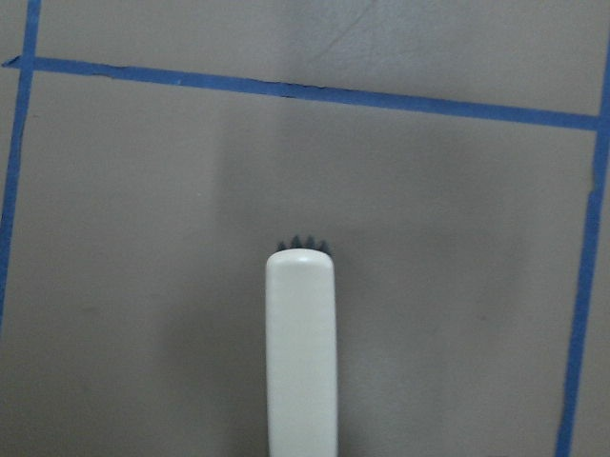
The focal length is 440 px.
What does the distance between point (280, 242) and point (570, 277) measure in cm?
19.5

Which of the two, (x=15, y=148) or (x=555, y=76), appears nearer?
(x=555, y=76)

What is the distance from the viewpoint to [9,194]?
320 mm

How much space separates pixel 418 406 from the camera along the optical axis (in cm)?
30.0

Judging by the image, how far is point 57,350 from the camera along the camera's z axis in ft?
1.048

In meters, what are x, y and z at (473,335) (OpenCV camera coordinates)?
(0.113, 0.073, 0.297)

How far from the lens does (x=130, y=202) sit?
31.4cm

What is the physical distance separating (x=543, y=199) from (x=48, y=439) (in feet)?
1.274

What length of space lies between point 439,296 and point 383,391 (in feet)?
0.249

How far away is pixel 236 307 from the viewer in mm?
309

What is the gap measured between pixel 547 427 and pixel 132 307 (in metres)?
0.297

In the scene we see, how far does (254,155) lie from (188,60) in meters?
0.082

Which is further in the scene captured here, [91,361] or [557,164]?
[91,361]

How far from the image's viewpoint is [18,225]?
0.320 m

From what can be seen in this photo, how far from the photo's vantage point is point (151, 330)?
31.5 cm

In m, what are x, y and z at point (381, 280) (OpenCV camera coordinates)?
(0.052, 0.037, 0.301)

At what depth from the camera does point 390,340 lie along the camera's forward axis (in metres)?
0.301

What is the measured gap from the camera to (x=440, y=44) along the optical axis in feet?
0.975

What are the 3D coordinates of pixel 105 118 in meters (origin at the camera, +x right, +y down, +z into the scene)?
(-0.143, -0.077, 0.314)

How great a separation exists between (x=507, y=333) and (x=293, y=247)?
0.156 m
